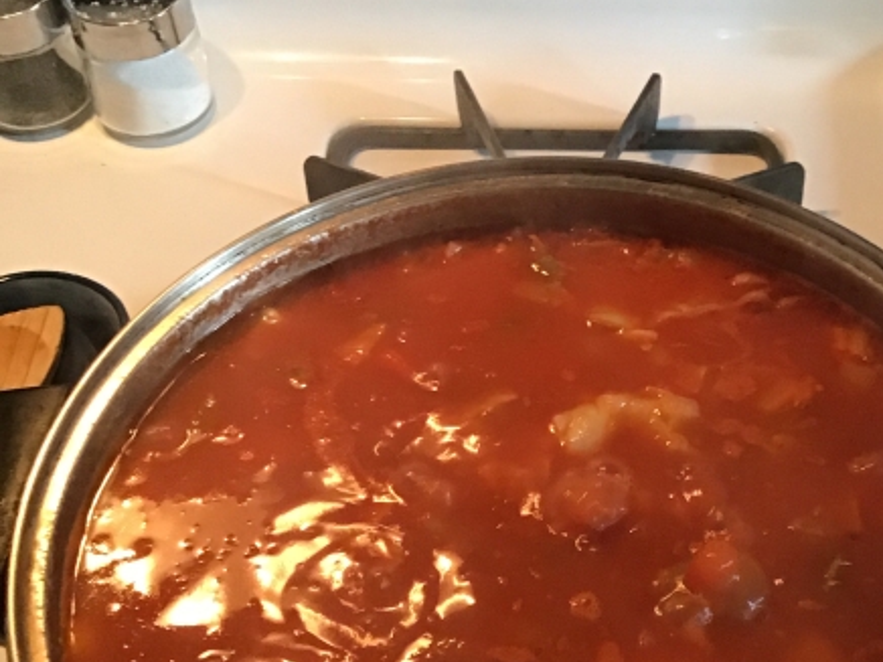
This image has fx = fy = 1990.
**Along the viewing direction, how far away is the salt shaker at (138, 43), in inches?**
about 28 inches

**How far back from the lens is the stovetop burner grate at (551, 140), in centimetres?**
about 73 centimetres

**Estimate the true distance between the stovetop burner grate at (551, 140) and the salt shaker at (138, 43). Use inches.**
about 6 inches

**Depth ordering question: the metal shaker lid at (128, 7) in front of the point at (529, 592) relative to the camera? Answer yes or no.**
no

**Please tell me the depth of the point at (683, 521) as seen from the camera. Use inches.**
about 23 inches

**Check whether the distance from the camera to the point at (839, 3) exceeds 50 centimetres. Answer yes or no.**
yes

